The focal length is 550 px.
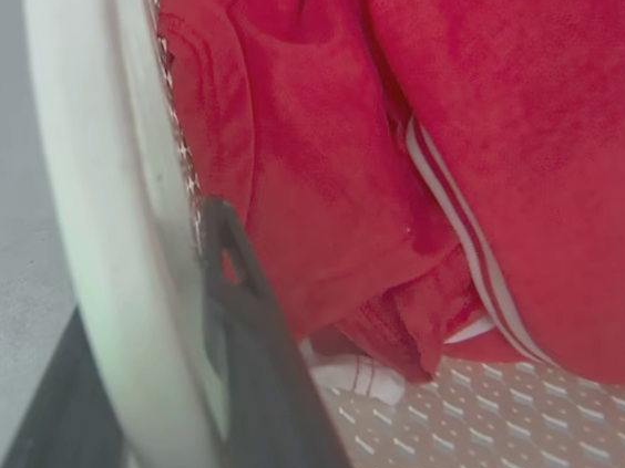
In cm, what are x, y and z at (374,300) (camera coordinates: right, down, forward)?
(2.0, 2.3, 20.2)

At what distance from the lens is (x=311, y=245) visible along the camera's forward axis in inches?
7.32

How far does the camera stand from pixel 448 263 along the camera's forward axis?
19.8cm

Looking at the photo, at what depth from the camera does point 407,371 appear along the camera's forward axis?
21.2cm

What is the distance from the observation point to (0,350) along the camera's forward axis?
0.890 feet

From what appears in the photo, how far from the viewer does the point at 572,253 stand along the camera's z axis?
0.593ft

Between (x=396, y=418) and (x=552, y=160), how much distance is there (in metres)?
0.103

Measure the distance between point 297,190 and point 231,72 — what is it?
45mm

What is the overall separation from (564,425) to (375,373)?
0.064m

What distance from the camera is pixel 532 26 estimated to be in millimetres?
175

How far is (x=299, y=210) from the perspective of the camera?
0.185 metres

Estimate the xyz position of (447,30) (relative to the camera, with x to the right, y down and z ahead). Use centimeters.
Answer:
(4.1, -6.3, 17.3)

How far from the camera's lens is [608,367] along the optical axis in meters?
0.199

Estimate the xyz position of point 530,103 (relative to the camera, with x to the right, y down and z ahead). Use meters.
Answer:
(0.064, -0.039, 0.175)

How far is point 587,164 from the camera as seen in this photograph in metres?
0.174

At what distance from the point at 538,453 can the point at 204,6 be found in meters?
0.185

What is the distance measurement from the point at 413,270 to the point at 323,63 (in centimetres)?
7.4

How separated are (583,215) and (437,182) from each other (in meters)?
0.041
